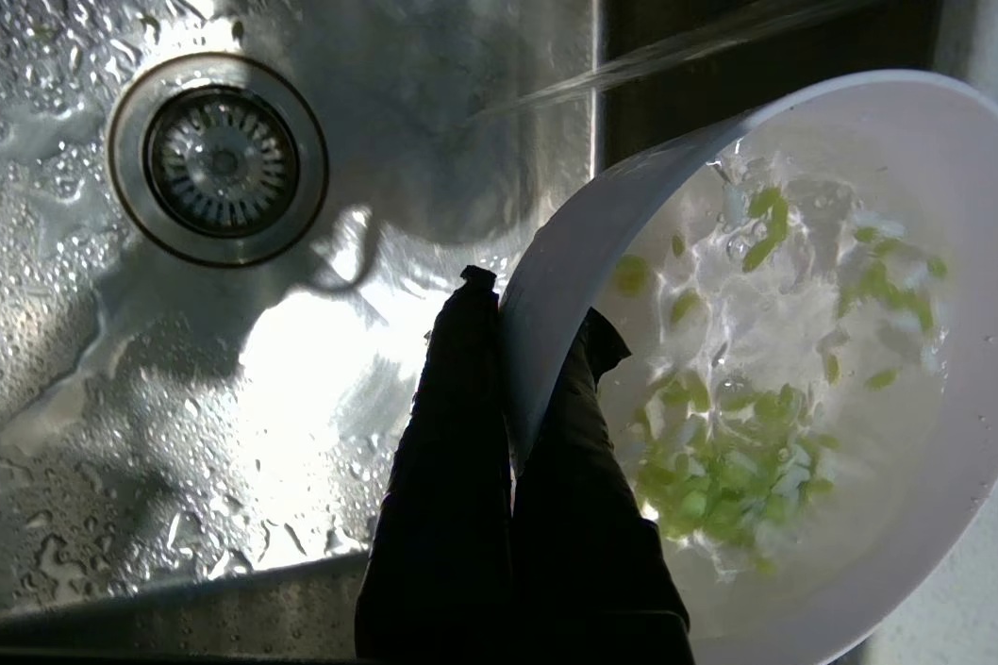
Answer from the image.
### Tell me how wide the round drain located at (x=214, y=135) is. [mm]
117

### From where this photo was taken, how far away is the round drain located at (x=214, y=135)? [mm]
345

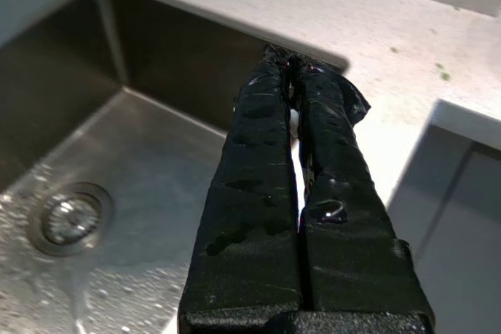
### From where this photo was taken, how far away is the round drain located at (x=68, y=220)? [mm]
662

